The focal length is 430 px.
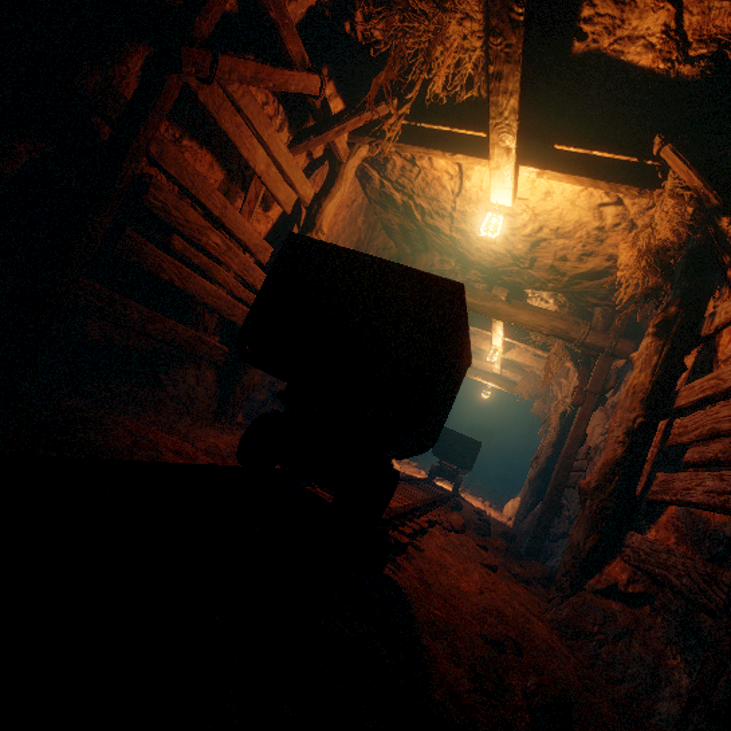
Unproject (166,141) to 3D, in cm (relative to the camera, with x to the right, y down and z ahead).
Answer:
(-165, -186, 348)

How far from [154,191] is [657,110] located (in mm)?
4473

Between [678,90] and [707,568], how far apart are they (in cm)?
368

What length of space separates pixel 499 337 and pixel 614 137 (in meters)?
6.59

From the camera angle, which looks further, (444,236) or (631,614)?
(444,236)

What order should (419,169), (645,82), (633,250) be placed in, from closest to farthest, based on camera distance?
1. (645,82)
2. (633,250)
3. (419,169)

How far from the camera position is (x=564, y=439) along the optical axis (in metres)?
9.82

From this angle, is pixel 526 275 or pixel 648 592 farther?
pixel 526 275

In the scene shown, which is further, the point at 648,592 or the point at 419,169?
the point at 419,169

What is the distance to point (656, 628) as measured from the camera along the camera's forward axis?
10.1 feet

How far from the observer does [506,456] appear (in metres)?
21.7

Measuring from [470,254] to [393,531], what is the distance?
5.66 m

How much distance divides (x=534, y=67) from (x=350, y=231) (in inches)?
174

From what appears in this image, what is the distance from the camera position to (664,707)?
271cm

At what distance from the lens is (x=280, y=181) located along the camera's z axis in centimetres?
490

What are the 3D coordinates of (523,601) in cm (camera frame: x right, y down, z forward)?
(141, 210, 390)

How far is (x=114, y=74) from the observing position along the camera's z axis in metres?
3.13

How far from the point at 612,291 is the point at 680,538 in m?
4.91

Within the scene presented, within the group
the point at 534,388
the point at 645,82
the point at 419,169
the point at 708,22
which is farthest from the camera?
the point at 534,388

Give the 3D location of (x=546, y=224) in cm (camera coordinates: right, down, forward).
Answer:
(255, -199, 608)

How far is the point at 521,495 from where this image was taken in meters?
13.2

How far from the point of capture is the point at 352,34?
441 centimetres

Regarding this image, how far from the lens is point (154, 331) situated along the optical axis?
4.09 metres
